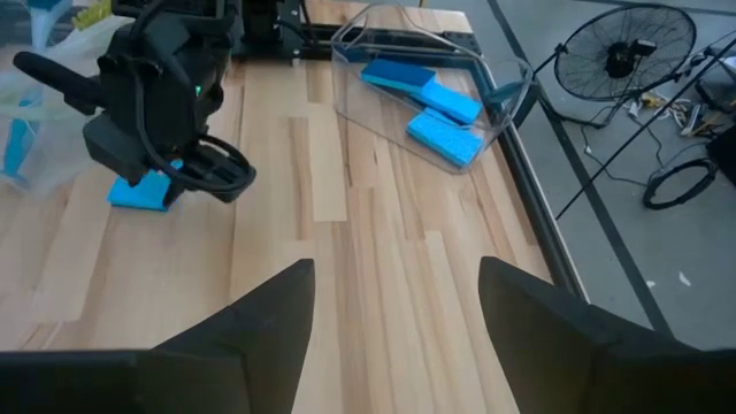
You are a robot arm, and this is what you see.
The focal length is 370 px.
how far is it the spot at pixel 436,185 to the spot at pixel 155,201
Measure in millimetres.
352 millimetres
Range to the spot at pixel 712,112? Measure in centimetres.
208.1 centimetres
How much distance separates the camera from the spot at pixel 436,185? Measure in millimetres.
518 millimetres
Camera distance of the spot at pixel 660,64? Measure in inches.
67.5 inches
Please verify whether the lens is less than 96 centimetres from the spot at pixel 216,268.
Yes
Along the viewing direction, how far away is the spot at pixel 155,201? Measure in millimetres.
425 millimetres
